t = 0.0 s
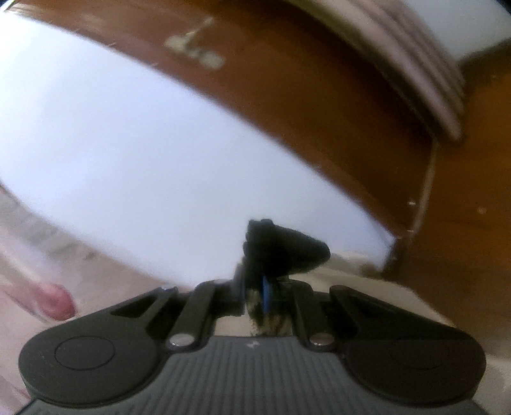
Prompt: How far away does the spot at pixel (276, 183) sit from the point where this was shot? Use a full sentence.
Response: The spot at pixel (276, 183) has a depth from the camera of 0.624 m.

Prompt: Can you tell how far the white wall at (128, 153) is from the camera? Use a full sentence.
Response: The depth of the white wall at (128, 153) is 0.494 m.

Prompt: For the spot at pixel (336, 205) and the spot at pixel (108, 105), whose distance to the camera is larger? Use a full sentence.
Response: From the camera's viewpoint, the farther of the spot at pixel (336, 205) and the spot at pixel (108, 105) is the spot at pixel (336, 205).

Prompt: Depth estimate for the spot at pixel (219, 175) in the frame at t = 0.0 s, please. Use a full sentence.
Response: The distance between the lens and the spot at pixel (219, 175) in the frame at t = 0.0 s is 0.573 m.

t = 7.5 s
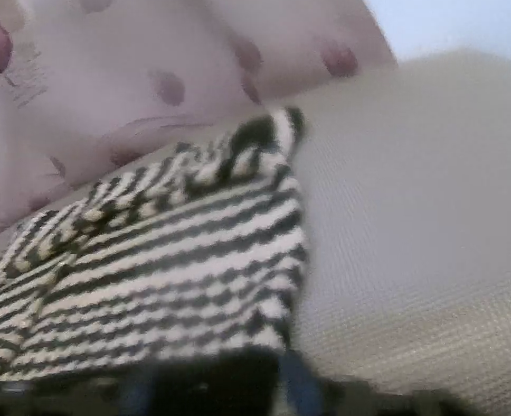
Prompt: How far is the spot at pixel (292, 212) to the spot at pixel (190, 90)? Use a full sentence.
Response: A string stretched from the spot at pixel (292, 212) to the spot at pixel (190, 90) would measure 0.485 m.

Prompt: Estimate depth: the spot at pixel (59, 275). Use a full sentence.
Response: The picture puts the spot at pixel (59, 275) at a depth of 0.364 m.

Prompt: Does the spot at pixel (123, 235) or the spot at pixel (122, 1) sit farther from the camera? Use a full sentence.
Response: Of the spot at pixel (123, 235) and the spot at pixel (122, 1), the camera is farther from the spot at pixel (122, 1).

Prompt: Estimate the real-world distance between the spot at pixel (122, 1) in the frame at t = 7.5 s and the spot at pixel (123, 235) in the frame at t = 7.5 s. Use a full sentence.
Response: In the real scene, the spot at pixel (122, 1) in the frame at t = 7.5 s and the spot at pixel (123, 235) in the frame at t = 7.5 s are separated by 0.468 m, point to point.

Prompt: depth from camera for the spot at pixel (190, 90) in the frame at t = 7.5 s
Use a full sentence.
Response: The spot at pixel (190, 90) in the frame at t = 7.5 s lies at roughly 0.699 m from the camera.

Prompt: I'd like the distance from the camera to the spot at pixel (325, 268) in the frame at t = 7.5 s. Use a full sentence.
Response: The depth of the spot at pixel (325, 268) in the frame at t = 7.5 s is 0.244 m.

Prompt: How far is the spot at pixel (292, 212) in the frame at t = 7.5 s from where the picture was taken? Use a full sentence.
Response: The spot at pixel (292, 212) in the frame at t = 7.5 s has a depth from the camera of 0.292 m.

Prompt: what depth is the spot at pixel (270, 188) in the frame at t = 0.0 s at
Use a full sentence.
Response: The camera depth at the spot at pixel (270, 188) in the frame at t = 0.0 s is 0.618 m.

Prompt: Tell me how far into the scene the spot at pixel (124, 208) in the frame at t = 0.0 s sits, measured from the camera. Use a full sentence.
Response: Relative to the camera, the spot at pixel (124, 208) in the frame at t = 0.0 s sits at a depth of 0.494 m.

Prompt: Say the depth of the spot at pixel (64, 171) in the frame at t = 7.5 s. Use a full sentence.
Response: Looking through the camera, the spot at pixel (64, 171) in the frame at t = 7.5 s is about 0.755 m away.

